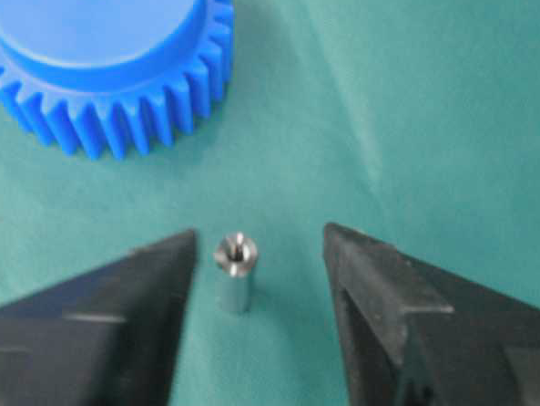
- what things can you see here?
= a blue toothed gear-like piece, a small silver metal peg and two dark gripper fingers over a green surface.
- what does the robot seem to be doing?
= it looks like the gripper is lining up around a small metal peg, maybe to pick it up.
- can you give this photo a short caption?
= gripper fingers around a small metal peg
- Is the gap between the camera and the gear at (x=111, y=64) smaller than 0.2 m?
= Yes.
